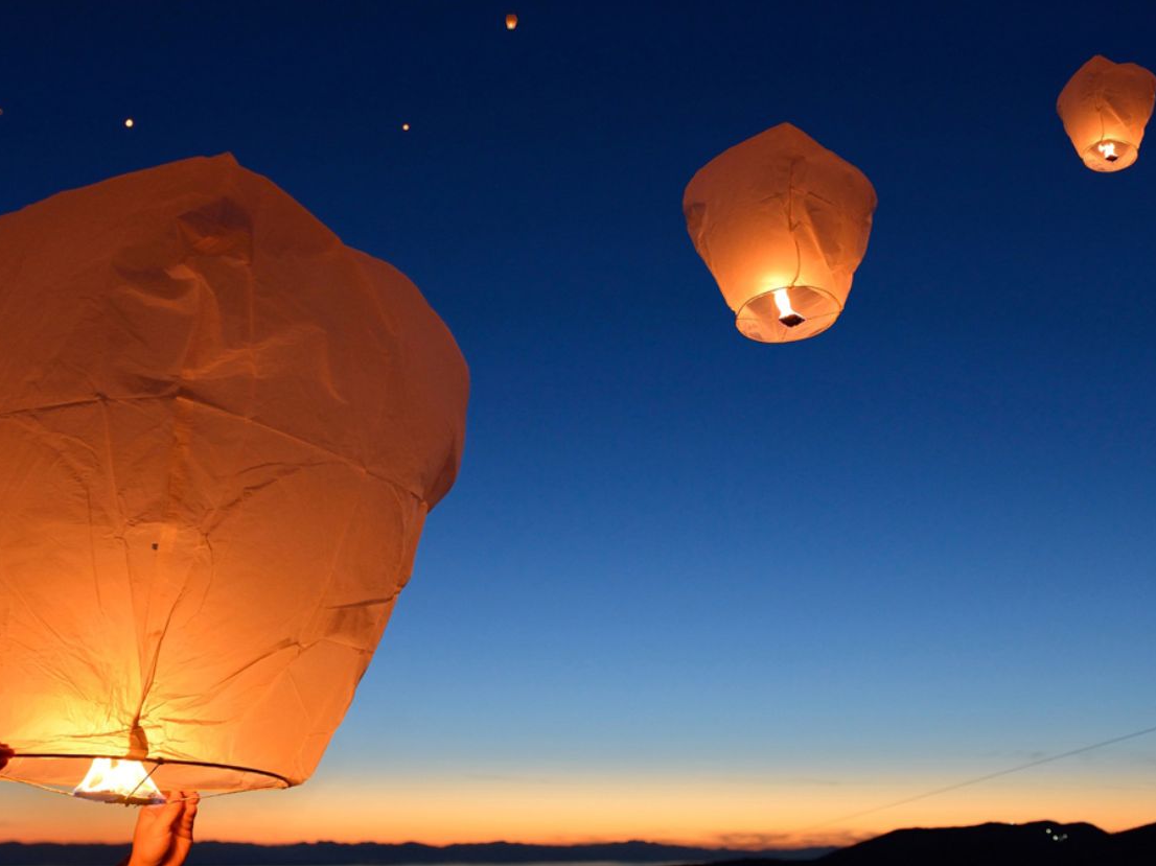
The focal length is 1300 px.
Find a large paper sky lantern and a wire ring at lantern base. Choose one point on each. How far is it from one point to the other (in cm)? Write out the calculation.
Large paper sky lantern: at (162, 481), depth ≈ 196.0 cm
Wire ring at lantern base: at (156, 765), depth ≈ 197.0 cm
Difference across the image ≈ 43.3 cm
Depth difference = 197.0 − 196.0 = 1.0 cm
Distance = √(difference across the image² + depth difference²) = √(43.3² + 1.0²) = 43.3 cm
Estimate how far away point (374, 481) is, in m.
2.108
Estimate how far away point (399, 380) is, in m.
2.164
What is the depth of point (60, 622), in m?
1.971
